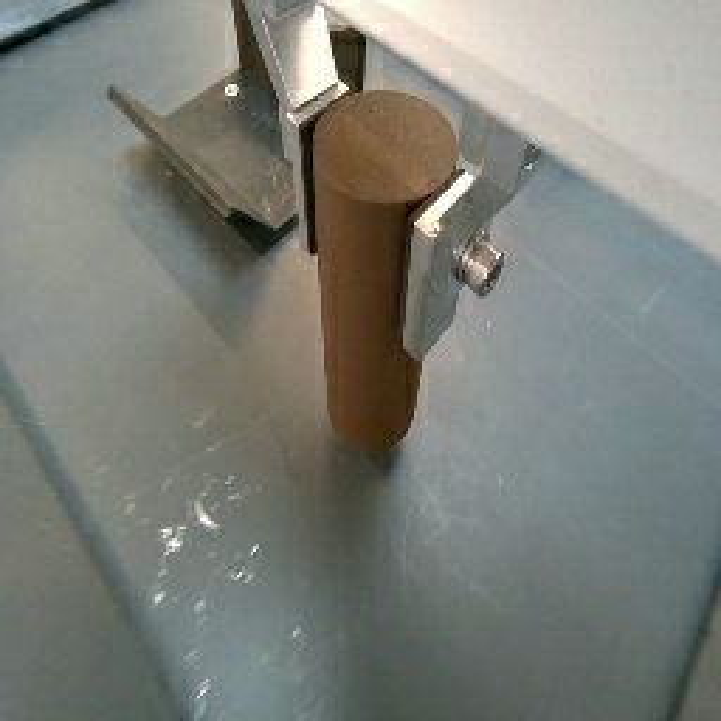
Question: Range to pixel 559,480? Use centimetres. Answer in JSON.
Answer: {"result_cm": 20.6}

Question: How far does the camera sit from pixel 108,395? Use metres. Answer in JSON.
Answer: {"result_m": 0.221}

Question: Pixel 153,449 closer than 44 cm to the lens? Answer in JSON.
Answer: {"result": true}

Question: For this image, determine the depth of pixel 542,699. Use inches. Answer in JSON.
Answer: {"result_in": 6.6}

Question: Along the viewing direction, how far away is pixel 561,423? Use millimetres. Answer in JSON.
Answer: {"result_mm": 219}

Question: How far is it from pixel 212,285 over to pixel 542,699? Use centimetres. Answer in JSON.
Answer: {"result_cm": 21.9}

